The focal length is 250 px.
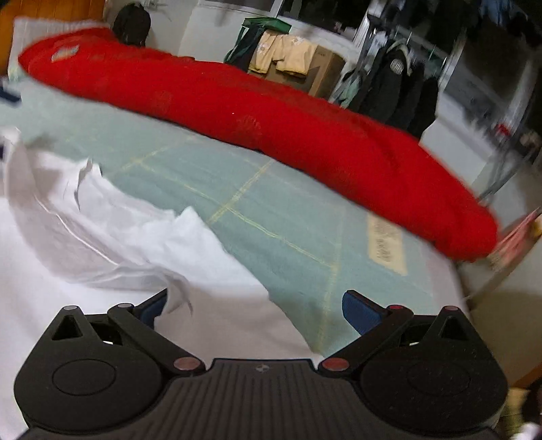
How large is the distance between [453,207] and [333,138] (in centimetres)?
29.0

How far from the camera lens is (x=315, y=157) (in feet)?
1.407

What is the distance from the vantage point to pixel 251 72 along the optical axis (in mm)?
1351

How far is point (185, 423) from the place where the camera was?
35 millimetres

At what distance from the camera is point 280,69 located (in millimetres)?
1273

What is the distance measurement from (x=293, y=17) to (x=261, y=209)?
7.132 feet

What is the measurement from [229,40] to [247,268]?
229.3cm

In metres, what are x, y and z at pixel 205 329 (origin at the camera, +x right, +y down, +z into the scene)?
(-0.042, 0.071, 0.173)

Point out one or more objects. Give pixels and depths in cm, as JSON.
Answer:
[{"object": "long red rolled quilt", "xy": [271, 115], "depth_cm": 42.1}]

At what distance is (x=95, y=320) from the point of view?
0.076 metres

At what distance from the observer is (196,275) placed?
0.205m

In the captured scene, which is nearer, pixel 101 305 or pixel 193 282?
pixel 101 305

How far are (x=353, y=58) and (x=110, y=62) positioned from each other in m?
1.805

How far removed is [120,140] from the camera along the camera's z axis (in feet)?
1.146

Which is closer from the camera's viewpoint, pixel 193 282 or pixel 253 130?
pixel 193 282

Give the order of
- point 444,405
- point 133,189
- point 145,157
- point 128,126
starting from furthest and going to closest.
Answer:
point 128,126
point 145,157
point 133,189
point 444,405

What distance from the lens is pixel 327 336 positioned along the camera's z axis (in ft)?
0.705

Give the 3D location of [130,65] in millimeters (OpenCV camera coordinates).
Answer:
(-325, -410, 454)
